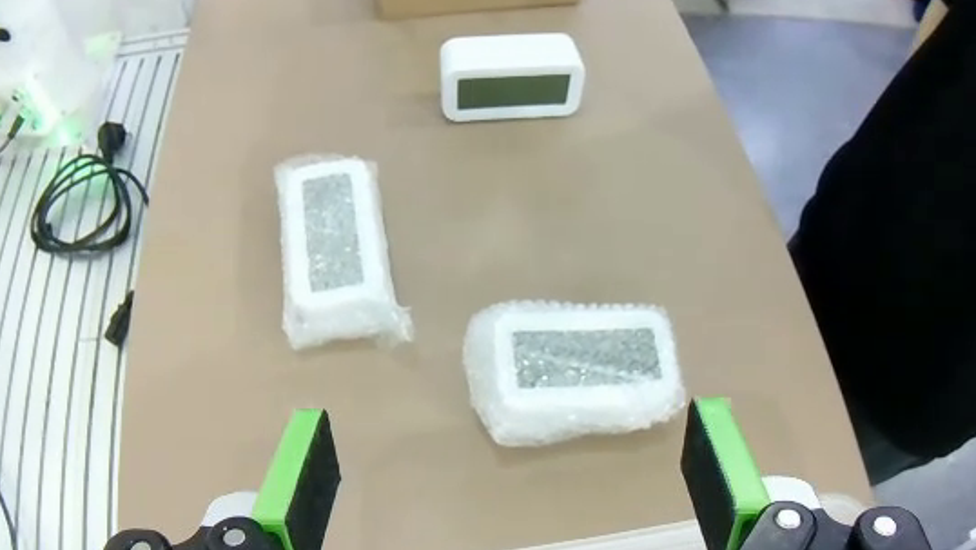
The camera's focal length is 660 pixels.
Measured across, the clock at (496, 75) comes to 8.3 centimeters.
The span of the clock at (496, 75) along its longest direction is 13.4 centimeters.
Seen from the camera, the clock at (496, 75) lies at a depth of 60.0 centimeters.
